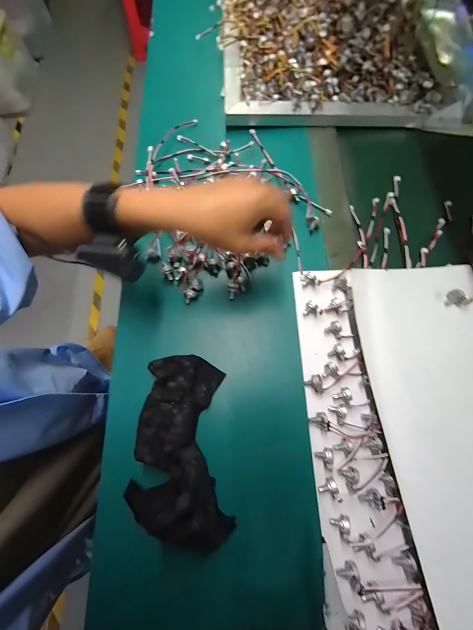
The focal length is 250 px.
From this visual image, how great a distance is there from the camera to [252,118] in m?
0.430

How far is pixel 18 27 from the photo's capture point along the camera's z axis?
4.446 feet

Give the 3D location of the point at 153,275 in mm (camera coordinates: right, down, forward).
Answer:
(-125, -59, 375)

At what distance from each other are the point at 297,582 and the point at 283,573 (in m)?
0.016

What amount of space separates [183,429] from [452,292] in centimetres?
37.7

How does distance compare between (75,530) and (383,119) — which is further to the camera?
(383,119)

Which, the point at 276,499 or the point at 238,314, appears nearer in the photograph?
the point at 276,499

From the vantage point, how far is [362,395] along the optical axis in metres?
0.308

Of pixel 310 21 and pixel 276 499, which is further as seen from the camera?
pixel 310 21

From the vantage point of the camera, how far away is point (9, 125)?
1.407 meters

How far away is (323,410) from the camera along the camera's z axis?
1.002 feet

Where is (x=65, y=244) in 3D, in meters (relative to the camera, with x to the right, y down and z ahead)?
(-0.183, -0.075, 0.266)

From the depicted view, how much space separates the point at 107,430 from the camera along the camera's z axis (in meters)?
0.318

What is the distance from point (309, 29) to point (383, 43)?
4.84 inches

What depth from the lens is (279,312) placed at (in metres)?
0.450

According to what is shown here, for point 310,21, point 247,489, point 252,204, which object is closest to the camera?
point 252,204

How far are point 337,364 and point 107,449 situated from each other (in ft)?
1.013

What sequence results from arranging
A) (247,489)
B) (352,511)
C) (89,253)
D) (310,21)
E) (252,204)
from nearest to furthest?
(252,204) < (89,253) < (352,511) < (247,489) < (310,21)

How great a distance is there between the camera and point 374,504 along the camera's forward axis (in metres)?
0.271

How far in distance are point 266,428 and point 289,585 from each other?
0.174m

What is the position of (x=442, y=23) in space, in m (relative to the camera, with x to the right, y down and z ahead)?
(0.421, -0.595, 0.507)

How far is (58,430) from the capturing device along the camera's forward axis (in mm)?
280

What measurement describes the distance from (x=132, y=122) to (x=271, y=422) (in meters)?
1.930
